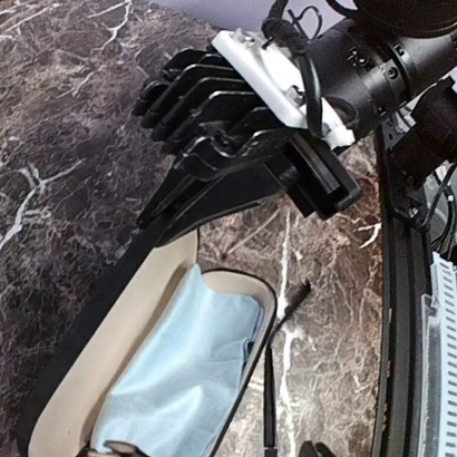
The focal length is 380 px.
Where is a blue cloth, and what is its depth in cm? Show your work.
Pixel: (168, 405)
Endpoints: (137, 352), (231, 407)
Size in the image = sqrt((231 - 137)^2 + (407 - 352)^2) = 109 px
Actual size ≈ 6.0 cm
Distance from the camera = focal length * actual size / size in the image = 380 * 6.0 / 109 = 20.9 cm
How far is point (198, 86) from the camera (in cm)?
9.1
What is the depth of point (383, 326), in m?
0.333
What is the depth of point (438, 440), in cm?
28.8
